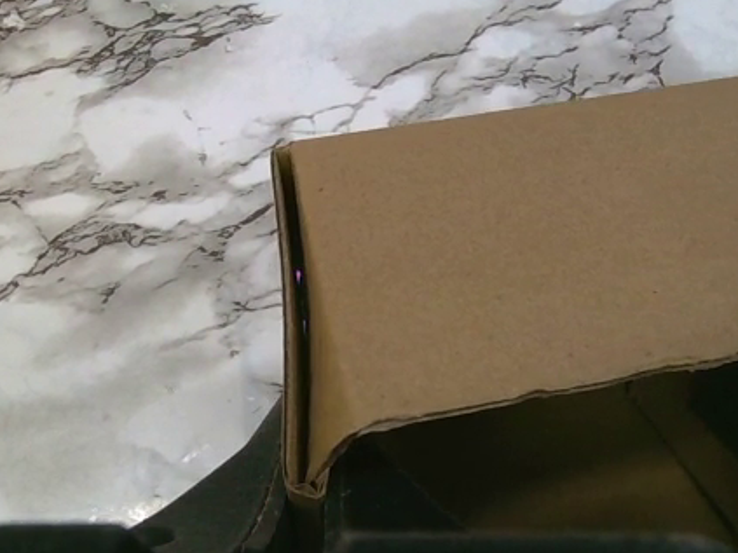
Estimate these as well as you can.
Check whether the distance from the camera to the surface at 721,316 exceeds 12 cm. no
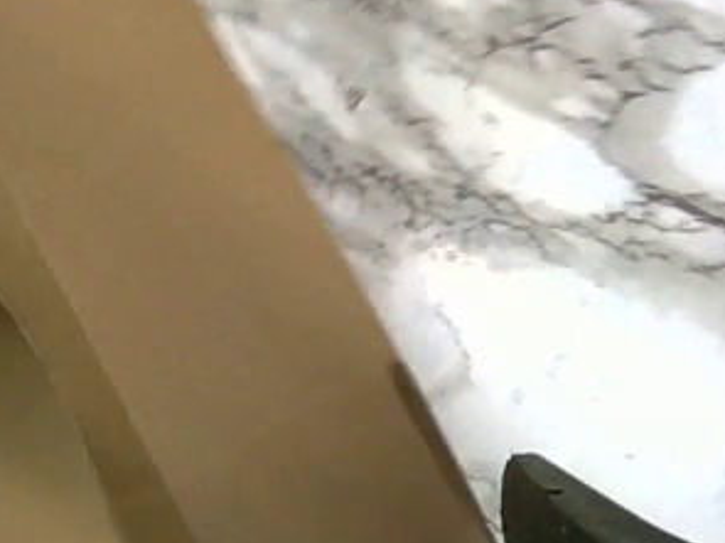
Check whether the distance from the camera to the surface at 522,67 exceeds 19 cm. yes
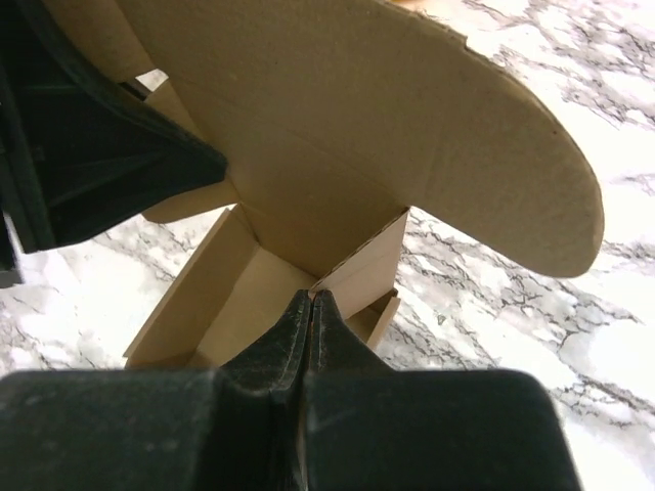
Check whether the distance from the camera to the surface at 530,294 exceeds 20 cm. yes
